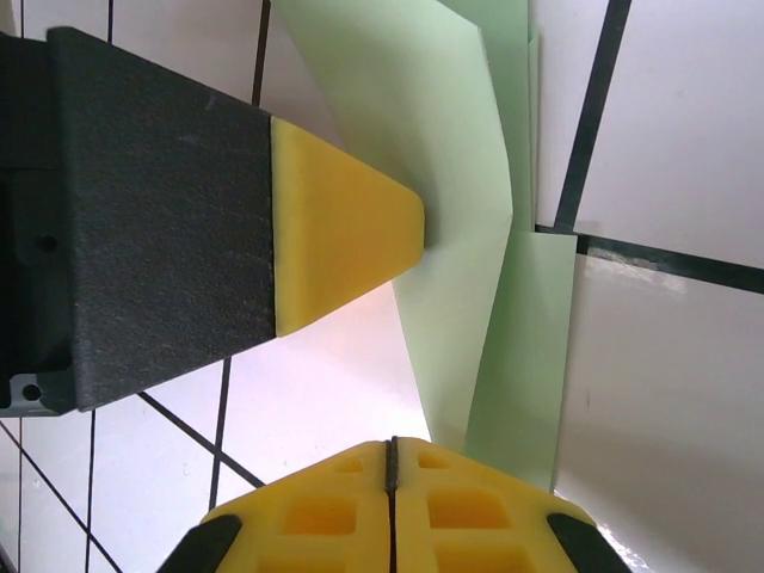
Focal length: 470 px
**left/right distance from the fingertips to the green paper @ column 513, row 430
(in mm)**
For the green paper @ column 513, row 430: 27 mm to the right.

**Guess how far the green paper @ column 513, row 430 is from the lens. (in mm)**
Roughly 103 mm from the viewpoint.

